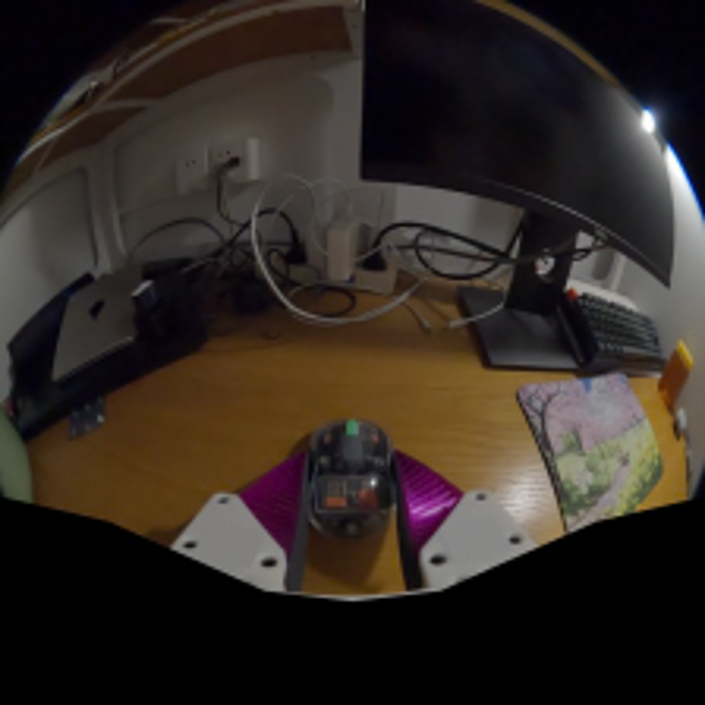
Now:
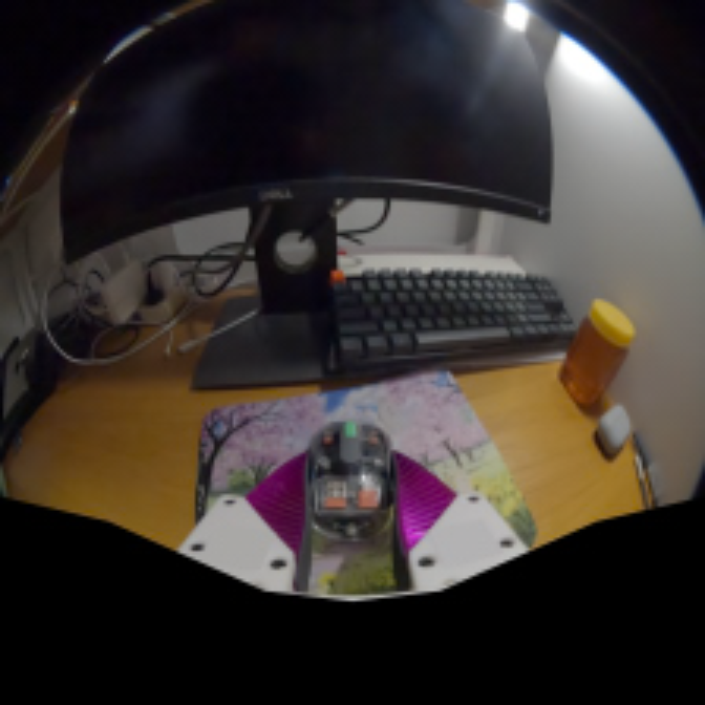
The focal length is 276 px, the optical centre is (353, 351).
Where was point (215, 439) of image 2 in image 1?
[536, 411]
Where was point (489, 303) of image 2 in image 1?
[636, 332]
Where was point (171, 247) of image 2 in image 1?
[389, 212]
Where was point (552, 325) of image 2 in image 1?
[658, 352]
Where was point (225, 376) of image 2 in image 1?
[517, 358]
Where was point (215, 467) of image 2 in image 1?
[549, 434]
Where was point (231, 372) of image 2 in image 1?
[520, 355]
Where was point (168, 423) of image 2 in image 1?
[482, 398]
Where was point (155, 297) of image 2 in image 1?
[377, 264]
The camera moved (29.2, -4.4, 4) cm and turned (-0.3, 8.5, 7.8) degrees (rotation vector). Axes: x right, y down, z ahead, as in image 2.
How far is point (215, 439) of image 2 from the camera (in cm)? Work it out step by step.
In image 1: (536, 411)
Lens distortion: too large to triangulate
Estimated depth ~ 22.5 cm
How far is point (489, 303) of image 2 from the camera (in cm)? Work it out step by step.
In image 1: (636, 332)
Lens distortion: too large to triangulate
Estimated depth ~ 30.8 cm
